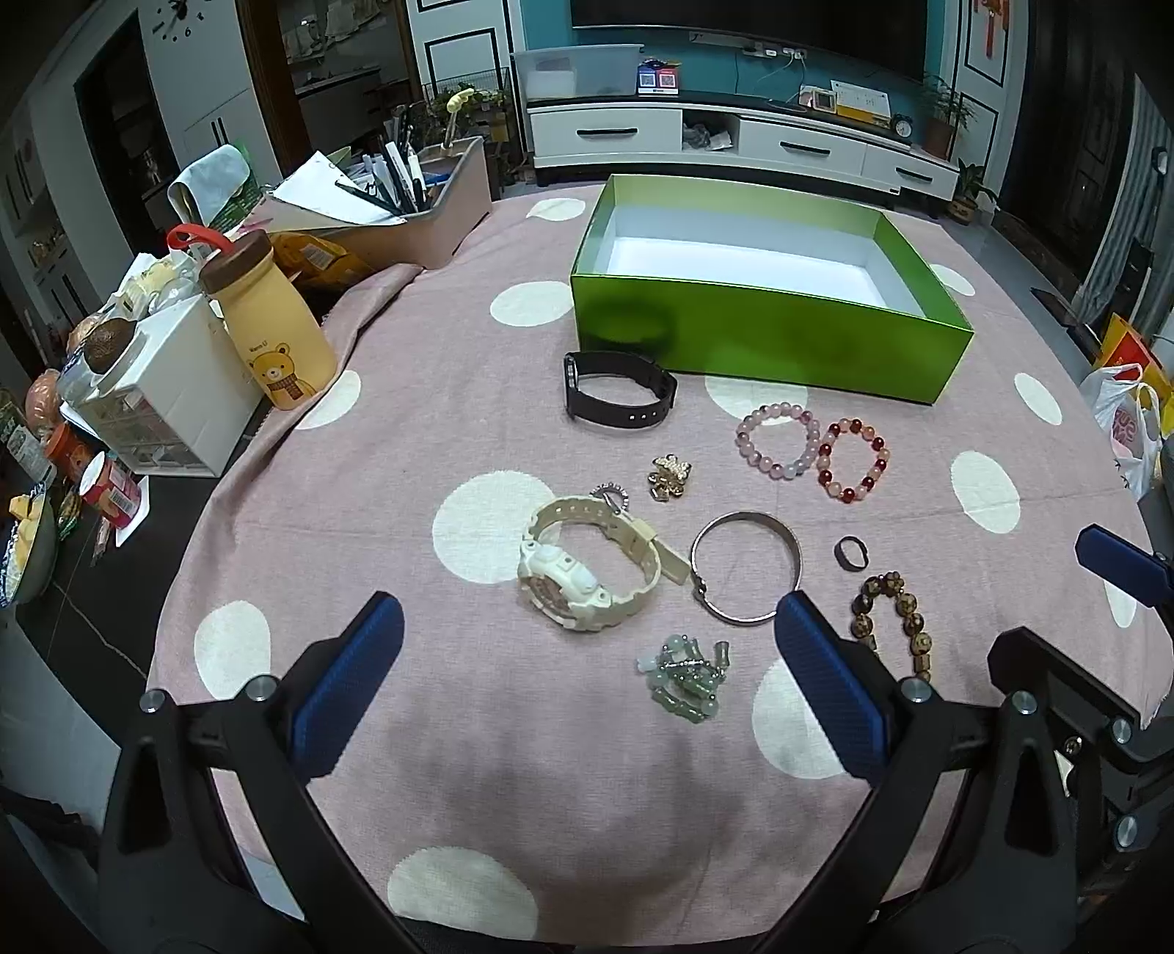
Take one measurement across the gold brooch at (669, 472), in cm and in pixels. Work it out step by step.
Actual size ≈ 2.7 cm
Opposite edges: (659, 502), (675, 456)
Apparent size = √((675 - 659)² + (502 - 456)²) = 49 px
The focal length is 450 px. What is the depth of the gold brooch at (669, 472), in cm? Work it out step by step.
Depth = focal length × actual size / apparent size = 450 × 2.7 / 49 = 24.8 cm
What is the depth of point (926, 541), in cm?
20.9
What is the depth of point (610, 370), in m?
0.296
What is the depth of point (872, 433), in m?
0.251
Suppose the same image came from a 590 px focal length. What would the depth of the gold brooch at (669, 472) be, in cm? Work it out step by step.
Depth = focal length × actual size / apparent size = 590 × 2.7 / 49 = 32.5 cm
